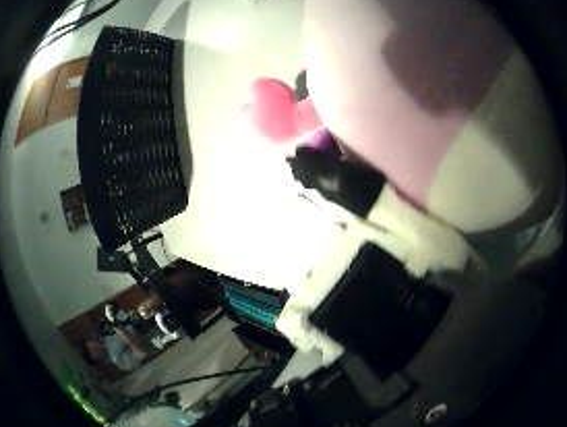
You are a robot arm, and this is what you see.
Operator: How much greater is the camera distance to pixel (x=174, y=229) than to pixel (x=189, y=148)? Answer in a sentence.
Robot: Pixel (x=174, y=229) is 128 mm farther back.
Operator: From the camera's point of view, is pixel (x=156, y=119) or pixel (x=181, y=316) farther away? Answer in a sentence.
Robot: Pixel (x=181, y=316) is more distant.
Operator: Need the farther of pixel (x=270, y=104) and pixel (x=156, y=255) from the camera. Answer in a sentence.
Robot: Pixel (x=156, y=255) sits farther back.
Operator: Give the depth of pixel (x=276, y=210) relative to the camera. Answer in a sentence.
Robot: I'd estimate 135 mm.
